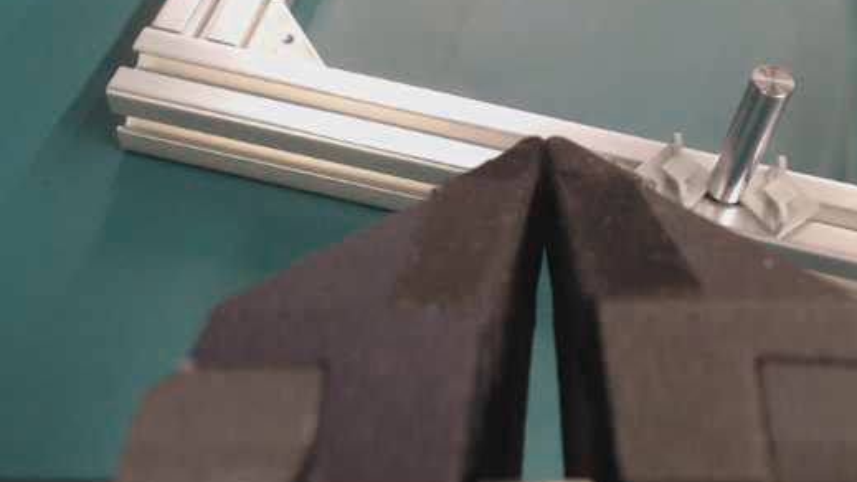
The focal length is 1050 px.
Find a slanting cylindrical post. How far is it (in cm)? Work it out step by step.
Pixel: (750, 132)
Endpoints: (730, 125), (769, 143)
Apparent size = sqrt((769 - 730)^2 + (143 - 125)^2) = 43 px
Real size: about 1.2 cm
Depth = focal length * real size / apparent size = 1050 * 1.2 / 43 = 29.3 cm
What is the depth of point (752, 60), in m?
0.408
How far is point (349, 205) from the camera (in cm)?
34.4
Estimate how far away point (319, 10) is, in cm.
39.9
